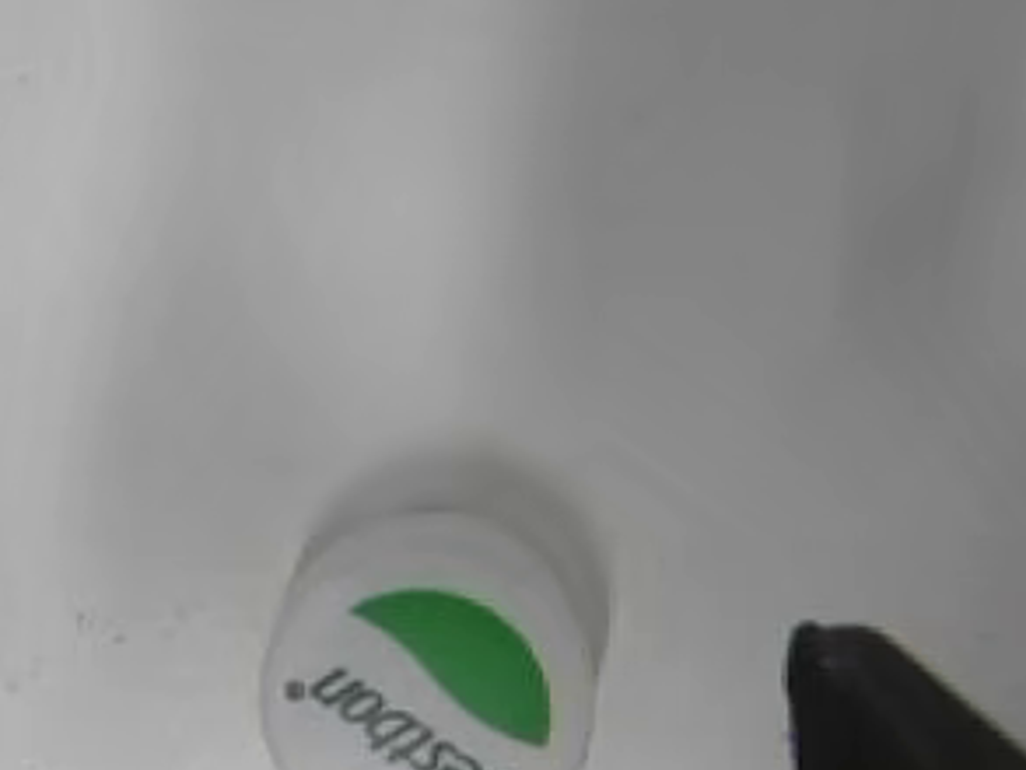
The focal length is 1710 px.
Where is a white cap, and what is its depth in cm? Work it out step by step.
Location: (432, 652)
Endpoints: (264, 686), (593, 686)
Size in pixels = 593 - 264 = 329 px
True size ≈ 2.9 cm
Distance from the camera = focal length · true size / size in pixels = 1710 · 2.9 / 329 = 15.1 cm
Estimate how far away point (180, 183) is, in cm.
15.9
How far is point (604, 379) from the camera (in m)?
0.159
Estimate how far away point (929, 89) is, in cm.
15.1
